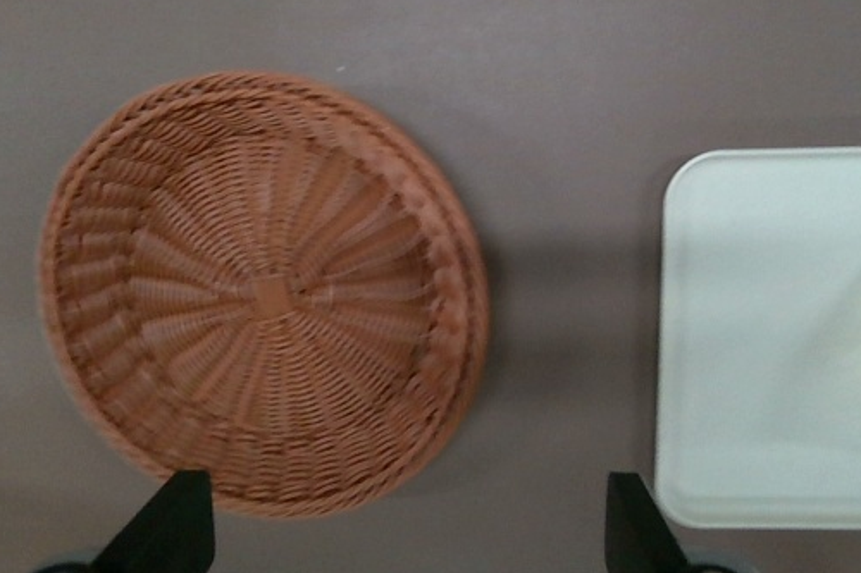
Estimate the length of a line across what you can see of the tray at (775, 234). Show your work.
Actual size ≈ 26.7 cm
Opposite edges: (833, 148), (833, 527)
Size in pixels = 527 − 148 = 379 px
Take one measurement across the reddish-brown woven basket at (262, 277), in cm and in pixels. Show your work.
Actual size ≈ 28.7 cm
Opposite edges: (55, 195), (474, 388)
Size in pixels = √((474 − 55)² + (388 − 195)²) = 461 px
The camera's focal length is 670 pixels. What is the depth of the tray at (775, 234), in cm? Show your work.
Distance from the camera = focal length × actual size / size in pixels = 670 × 26.7 / 379 = 47.2 cm
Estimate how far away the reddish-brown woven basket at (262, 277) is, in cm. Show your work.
Distance from the camera = focal length × actual size / size in pixels = 670 × 28.7 / 461 = 41.7 cm
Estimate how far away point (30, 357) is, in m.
0.501
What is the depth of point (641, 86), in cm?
42.6
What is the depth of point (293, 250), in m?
0.452
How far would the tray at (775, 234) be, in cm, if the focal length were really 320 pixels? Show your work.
Distance from the camera = focal length × actual size / size in pixels = 320 × 26.7 / 379 = 22.5 cm
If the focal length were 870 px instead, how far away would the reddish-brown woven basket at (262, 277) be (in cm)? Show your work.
Distance from the camera = focal length × actual size / size in pixels = 870 × 28.7 / 461 = 54.2 cm
